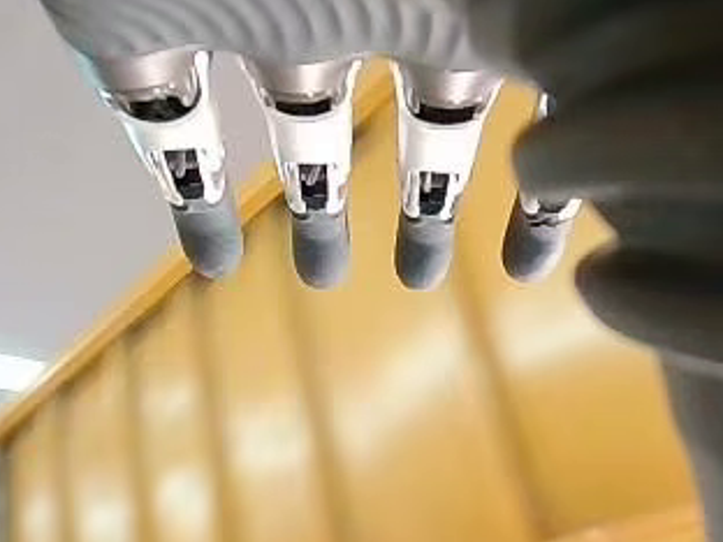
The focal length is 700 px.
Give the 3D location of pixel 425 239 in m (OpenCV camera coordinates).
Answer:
(0.017, -0.008, 0.184)

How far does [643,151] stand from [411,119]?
0.094 metres

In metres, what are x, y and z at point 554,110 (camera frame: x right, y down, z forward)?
(0.021, -0.017, 0.080)

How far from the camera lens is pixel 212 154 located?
6.23 inches

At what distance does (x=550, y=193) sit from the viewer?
0.081 metres

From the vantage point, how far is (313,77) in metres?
0.125

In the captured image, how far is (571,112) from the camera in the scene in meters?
0.073

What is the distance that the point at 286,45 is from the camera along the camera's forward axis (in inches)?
3.67

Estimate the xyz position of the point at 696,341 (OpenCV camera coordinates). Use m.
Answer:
(0.029, 0.006, 0.058)

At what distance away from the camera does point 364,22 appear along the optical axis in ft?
0.292

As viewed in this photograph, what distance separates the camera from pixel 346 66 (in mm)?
126

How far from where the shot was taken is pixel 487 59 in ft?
0.303

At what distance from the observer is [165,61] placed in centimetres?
11.4
